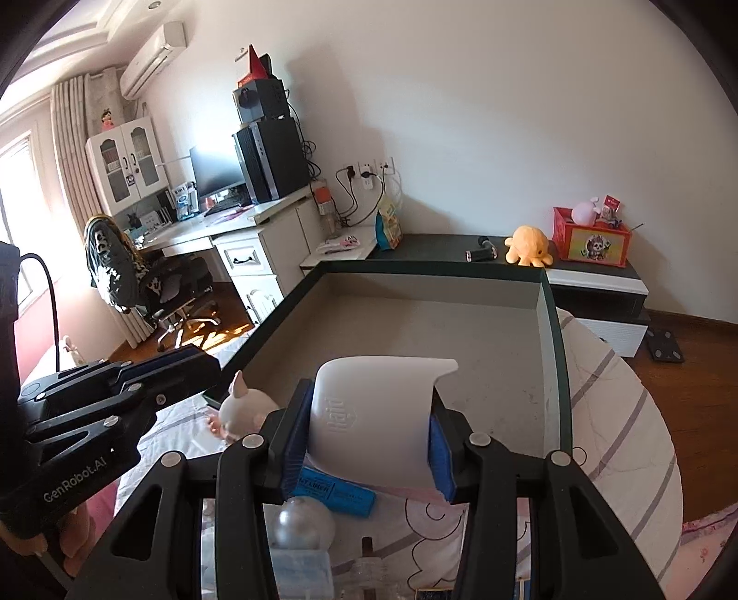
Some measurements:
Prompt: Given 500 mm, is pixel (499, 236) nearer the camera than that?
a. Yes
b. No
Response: b

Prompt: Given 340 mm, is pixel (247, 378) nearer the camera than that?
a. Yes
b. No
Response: a

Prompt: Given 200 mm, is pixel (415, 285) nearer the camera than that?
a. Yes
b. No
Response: b

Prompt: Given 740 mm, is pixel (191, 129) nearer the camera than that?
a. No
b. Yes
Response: a

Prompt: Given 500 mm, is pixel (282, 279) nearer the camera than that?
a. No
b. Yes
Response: a

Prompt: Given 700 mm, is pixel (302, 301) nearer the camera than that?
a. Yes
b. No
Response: a

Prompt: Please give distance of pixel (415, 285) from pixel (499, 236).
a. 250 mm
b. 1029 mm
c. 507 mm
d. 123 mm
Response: b

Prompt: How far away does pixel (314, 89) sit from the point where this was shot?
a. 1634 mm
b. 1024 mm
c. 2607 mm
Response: b

